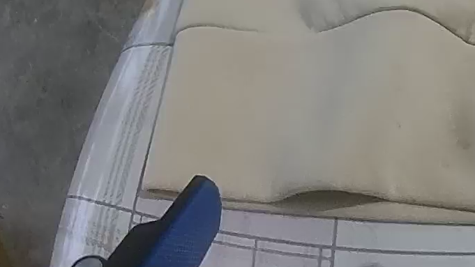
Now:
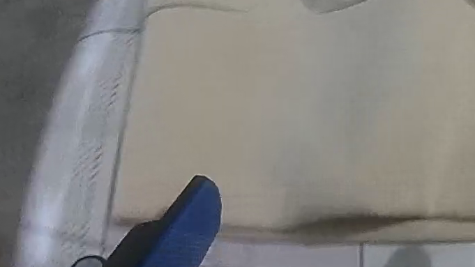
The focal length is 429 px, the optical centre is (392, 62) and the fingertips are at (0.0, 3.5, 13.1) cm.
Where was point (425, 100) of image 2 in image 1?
[395, 105]
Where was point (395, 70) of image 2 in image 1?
[371, 80]
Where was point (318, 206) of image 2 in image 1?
[302, 185]
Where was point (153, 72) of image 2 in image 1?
[181, 78]
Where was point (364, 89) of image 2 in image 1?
[345, 95]
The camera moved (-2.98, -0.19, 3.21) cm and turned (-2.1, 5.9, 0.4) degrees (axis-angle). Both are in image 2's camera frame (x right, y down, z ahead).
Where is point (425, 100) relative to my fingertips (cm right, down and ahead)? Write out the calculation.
In image 1: (395, 105)
Lens distortion: small
Corrected for the turn = (395, 105) rotated by (2.1, -5.9, -0.4) degrees = (351, 89)
Parallax in x = 351 - 425 = -74 px
Pixels from centre = 351 - 392 = -41 px
Depth = (focal length * move right - pixels from centre * move ahead) / parallax = (429 * (-2.98) - (-41) * 3.21) / (-74) = (-1278.42 - (-131.61)) / (-74) = -1146.81 / (-74) = 15.5 cm
Right of the camera = (x - centre x) * depth / focal length = (425 - 392) * 15.5 / 429 = 1.2 cm
Down from the camera = (y - centre y) * depth / focal length = (100 - 62) * 15.5 / 429 = 1.4 cm
From the fingertips = (right, down, depth) - fingertips = (1.2, 1.4, 15.5) - (0.0, 3.5, 13.1) = (1.2, -2.1, 2.4) cm
If I closed now, would that point be between the fingertips? no
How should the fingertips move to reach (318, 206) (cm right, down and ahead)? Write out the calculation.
In image 1: (302, 185)
Lens distortion: small
Corrected for the turn = (302, 185) rotated by (2.1, -5.9, -0.4) degrees = (257, 172)
Parallax in x = 257 - 318 = -61 px
Pixels from centre = 257 - 392 = -135 px
Depth = (focal length * move right - pixels from centre * move ahead) / parallax = (429 * (-2.98) - (-135) * 3.21) / (-61) = (-1278.42 - (-433.35)) / (-61) = -845.07 / (-61) = 13.9 cm
Right of the camera ≈ -2.5 cm
Down from the camera ≈ 4.9 cm
From the fingertips = (right, down, depth) - fingertips = (-2.5, 4.9, 13.9) - (0.0, 3.5, 13.1) = (-2.5, 1.4, 0.8) cm
If I closed now, would that point be between the fingertips? maybe
